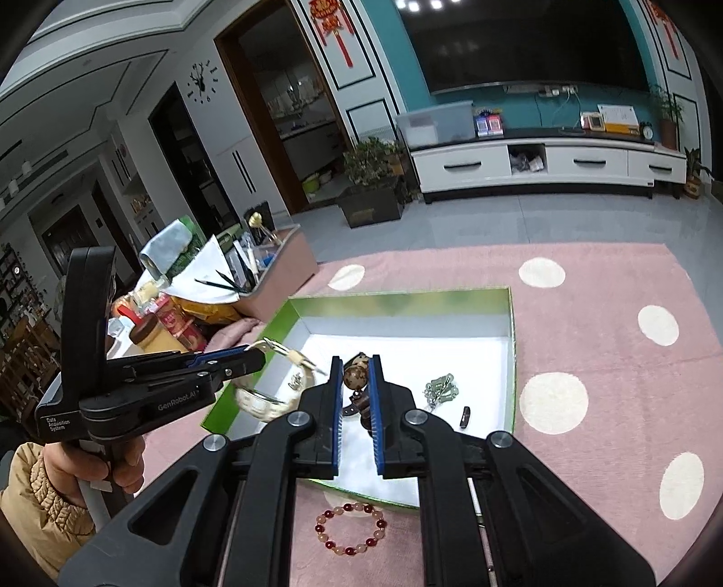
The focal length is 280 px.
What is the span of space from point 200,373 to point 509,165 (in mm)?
1741

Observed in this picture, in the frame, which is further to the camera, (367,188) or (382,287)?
(367,188)

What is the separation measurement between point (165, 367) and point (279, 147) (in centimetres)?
279.1

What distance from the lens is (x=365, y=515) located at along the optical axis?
0.183 m

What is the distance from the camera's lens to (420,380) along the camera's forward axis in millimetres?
280

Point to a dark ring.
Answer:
(466, 416)

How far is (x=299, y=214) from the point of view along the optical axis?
8.758 feet

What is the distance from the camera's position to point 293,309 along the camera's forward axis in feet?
1.214

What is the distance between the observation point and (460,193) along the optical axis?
1.617m

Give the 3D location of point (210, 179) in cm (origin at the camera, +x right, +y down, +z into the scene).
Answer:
(-222.4, -172.4, 352.5)

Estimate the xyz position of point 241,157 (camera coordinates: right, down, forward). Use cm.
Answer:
(-118.6, -138.2, 241.2)

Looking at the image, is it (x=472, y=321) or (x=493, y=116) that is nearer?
(x=472, y=321)

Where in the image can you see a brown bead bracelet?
(355, 377)

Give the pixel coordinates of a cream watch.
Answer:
[270,402]

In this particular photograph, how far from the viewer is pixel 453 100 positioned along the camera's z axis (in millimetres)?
1449

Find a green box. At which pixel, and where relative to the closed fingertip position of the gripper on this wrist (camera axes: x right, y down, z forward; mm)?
(402, 303), offset (48, -26, 170)

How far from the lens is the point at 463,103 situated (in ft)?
3.965

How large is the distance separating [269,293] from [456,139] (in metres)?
1.515

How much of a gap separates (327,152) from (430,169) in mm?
2268

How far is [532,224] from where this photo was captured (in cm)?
119.7
